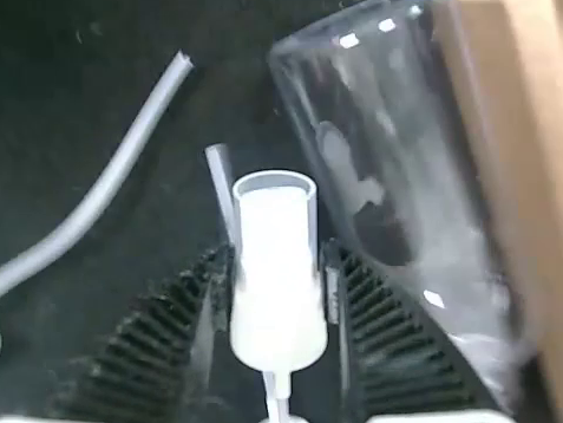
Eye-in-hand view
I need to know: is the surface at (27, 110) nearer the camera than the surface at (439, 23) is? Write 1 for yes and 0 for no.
0
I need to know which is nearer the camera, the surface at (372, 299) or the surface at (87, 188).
surface at (372, 299)
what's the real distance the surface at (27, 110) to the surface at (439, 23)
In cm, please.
11.0
